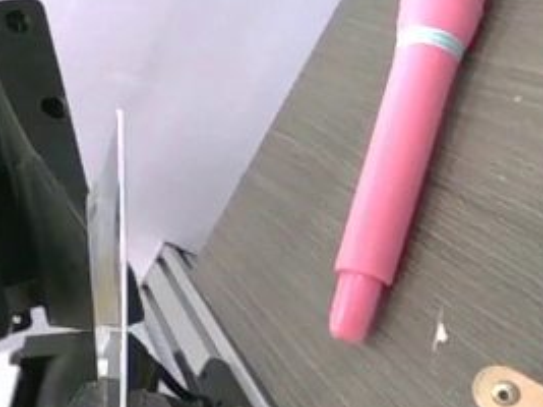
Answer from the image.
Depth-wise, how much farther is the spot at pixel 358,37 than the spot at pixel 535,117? roughly 199 mm
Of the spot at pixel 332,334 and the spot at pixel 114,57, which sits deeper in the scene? the spot at pixel 114,57
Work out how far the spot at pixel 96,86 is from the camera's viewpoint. roughly 729 mm
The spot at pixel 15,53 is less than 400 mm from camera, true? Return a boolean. true
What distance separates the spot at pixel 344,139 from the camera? roughly 610 mm
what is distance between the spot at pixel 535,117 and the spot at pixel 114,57 roughly 379 mm
